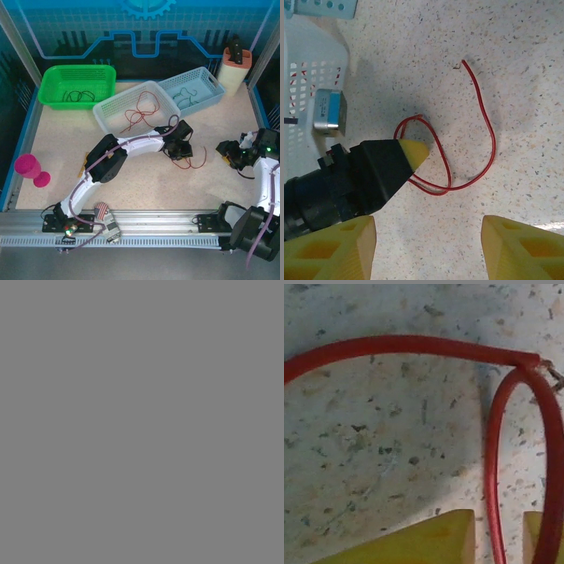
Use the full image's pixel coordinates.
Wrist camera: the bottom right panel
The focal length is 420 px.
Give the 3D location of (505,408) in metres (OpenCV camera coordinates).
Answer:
(0.019, -0.004, 0.098)

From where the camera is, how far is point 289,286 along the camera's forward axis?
2.73 inches

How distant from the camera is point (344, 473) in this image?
0.293ft

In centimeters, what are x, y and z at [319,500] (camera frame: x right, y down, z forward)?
(-2.0, 1.5, 9.0)

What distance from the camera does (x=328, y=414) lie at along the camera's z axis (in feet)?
0.269

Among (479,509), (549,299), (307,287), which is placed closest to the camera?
(307,287)

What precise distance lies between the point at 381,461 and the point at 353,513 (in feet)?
0.043

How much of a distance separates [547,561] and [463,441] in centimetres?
4.0

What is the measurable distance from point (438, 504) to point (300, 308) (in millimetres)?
56

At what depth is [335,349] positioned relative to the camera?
0.075 meters

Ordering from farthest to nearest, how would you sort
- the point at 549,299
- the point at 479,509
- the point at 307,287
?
the point at 479,509
the point at 549,299
the point at 307,287

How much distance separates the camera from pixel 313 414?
8.1cm

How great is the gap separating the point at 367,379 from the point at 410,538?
31 millimetres

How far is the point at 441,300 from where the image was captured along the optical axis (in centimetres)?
8.1

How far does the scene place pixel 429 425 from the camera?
0.305ft

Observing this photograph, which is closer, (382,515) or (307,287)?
(307,287)

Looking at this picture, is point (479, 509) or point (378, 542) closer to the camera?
point (378, 542)

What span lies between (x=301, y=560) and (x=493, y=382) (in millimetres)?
55

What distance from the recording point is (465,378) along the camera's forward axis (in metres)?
0.092

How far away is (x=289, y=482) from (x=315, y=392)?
0.73 inches

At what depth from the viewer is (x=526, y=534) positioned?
0.086m

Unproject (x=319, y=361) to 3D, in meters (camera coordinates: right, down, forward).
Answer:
(-0.018, -0.011, 0.075)
